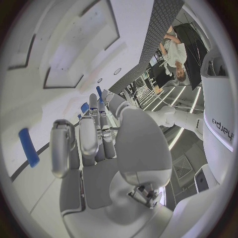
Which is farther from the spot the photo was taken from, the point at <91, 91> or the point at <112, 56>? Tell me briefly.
The point at <91, 91>, by depth.
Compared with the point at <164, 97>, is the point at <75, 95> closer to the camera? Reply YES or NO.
YES.
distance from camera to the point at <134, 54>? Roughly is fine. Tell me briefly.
Around 13cm.
